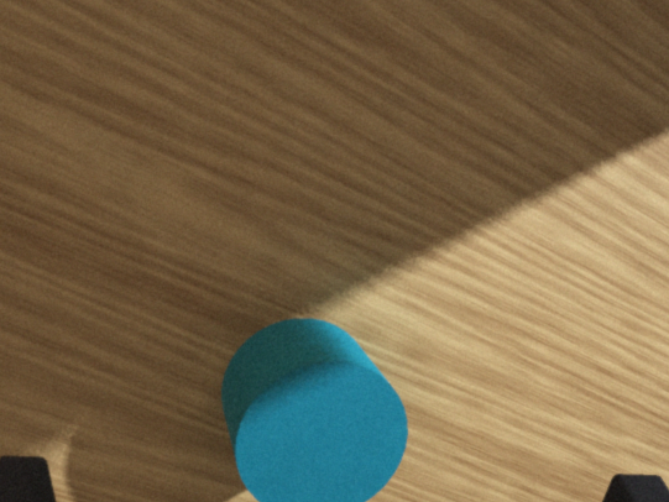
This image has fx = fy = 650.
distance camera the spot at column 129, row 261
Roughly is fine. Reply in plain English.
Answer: 13 cm or so.
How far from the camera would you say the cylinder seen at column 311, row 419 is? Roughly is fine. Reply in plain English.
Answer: Looks like 13 cm.
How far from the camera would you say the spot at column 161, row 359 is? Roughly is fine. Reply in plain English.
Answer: I'd say 14 cm.
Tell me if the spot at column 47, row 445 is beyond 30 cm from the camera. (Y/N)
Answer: N
